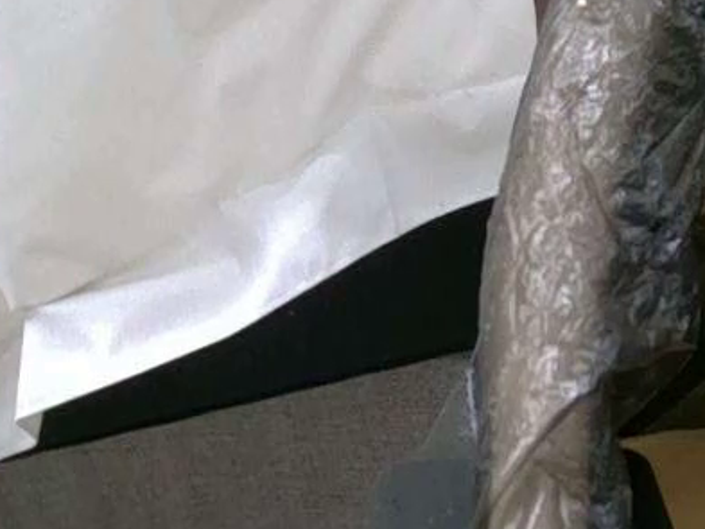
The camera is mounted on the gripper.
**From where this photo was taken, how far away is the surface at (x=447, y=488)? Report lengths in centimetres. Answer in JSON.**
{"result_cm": 12.2}

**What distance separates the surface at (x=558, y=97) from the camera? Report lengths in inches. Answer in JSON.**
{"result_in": 4.5}

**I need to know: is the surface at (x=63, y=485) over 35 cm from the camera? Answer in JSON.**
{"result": true}

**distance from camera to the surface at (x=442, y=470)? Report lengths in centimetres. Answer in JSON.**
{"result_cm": 12.6}

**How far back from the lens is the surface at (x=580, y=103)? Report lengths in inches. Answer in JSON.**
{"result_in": 4.5}

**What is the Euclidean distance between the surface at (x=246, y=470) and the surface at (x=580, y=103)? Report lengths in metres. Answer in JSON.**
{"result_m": 0.485}

